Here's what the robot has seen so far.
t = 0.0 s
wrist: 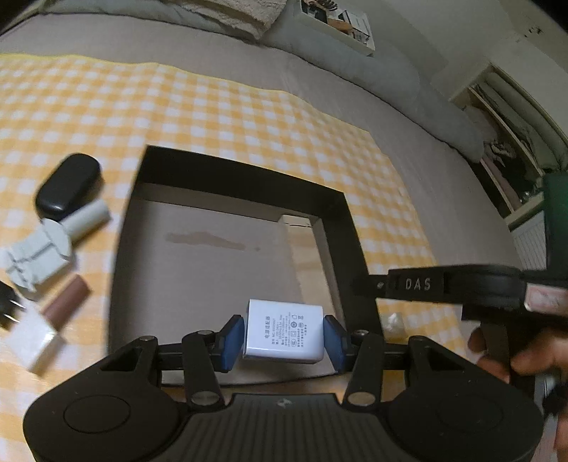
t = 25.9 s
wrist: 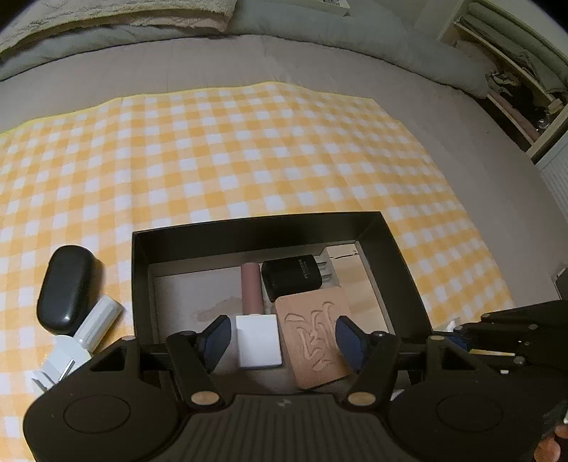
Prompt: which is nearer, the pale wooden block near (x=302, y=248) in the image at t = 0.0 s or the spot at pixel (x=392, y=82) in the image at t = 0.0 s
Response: pale wooden block near (x=302, y=248) in the image at t = 0.0 s

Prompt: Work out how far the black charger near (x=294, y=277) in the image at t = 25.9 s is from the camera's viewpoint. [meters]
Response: 0.219

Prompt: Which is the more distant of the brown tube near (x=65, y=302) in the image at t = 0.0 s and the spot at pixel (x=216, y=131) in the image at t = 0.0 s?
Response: spot at pixel (x=216, y=131) in the image at t = 0.0 s

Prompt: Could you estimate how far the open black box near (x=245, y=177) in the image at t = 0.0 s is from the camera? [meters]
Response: 0.231

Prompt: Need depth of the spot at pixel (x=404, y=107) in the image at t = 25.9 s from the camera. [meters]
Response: 0.538

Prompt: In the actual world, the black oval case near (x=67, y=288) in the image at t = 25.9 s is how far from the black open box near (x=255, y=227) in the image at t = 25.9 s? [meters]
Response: 0.163

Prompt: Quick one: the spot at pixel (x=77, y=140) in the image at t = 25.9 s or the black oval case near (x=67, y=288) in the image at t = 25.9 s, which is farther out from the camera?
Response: spot at pixel (x=77, y=140) in the image at t = 25.9 s

